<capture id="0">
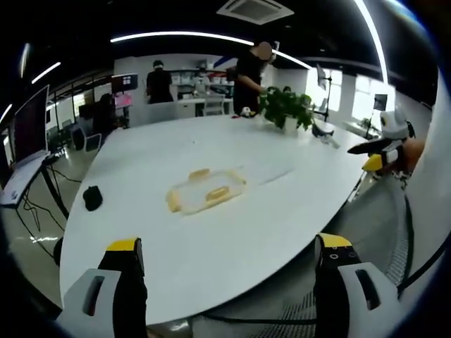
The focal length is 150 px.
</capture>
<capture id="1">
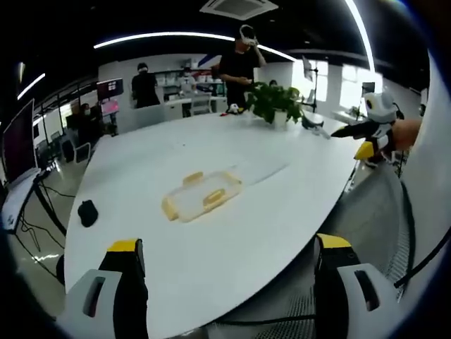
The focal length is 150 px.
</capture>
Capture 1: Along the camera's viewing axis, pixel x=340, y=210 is 30.6 centimeters out.
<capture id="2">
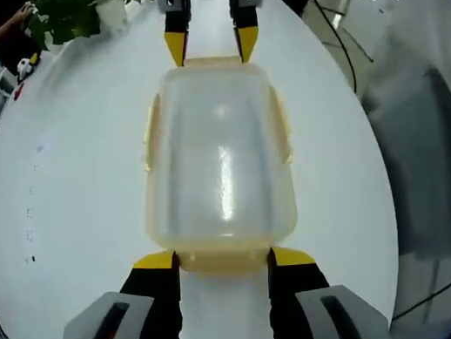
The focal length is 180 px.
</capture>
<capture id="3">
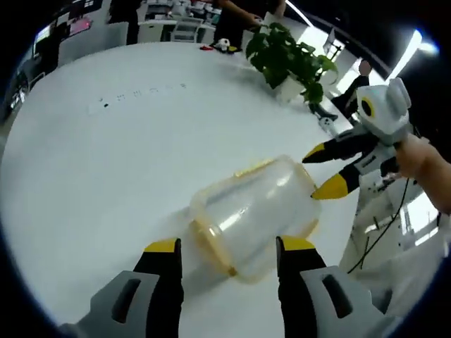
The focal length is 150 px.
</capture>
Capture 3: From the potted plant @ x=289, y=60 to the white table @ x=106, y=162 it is 54.3 centimeters.
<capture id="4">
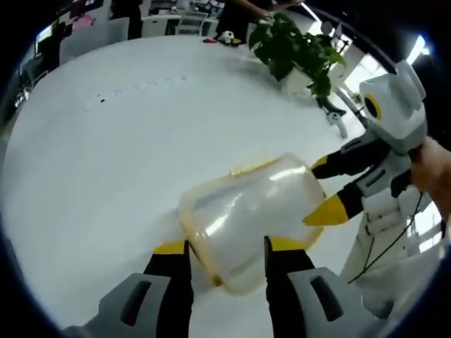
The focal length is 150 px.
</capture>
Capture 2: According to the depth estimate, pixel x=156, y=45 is 29.5 centimeters from the camera.
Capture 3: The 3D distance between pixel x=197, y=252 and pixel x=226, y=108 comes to 31.7 centimeters.
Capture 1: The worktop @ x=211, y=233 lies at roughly 26.5 centimeters from the camera.
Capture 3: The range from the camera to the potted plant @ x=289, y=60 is 35.4 centimeters.
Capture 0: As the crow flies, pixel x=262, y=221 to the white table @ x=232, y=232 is 6.8 centimeters.
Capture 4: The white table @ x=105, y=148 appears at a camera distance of 17.6 centimeters.
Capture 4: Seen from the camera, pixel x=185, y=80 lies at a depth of 32.1 centimeters.
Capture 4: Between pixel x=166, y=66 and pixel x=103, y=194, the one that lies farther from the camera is pixel x=166, y=66.
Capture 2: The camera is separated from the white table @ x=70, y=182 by 20.1 centimeters.
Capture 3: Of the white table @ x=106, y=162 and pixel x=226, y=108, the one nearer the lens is the white table @ x=106, y=162.
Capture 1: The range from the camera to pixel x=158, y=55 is 341.1 centimeters.
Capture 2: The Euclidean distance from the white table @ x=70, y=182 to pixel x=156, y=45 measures 30.3 centimeters.
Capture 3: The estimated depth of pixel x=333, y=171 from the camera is 41.4 centimeters.
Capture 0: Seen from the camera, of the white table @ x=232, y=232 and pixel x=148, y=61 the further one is pixel x=148, y=61.
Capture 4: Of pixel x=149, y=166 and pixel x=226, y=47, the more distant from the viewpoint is pixel x=226, y=47.
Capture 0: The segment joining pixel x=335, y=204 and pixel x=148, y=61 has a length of 542.4 centimeters.
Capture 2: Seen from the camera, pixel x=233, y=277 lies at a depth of 16.8 centimeters.
